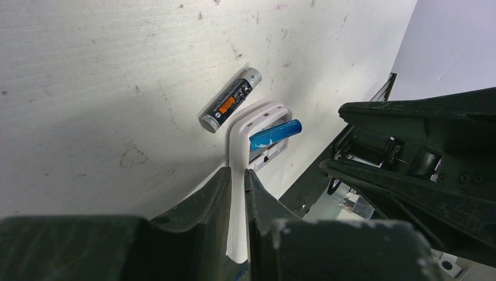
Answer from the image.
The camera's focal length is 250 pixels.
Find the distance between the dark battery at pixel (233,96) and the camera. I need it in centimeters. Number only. 13.0
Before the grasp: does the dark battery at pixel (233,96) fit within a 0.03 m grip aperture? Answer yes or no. yes
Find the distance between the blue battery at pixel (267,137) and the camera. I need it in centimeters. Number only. 15.9
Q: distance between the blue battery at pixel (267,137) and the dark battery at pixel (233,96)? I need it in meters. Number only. 0.041
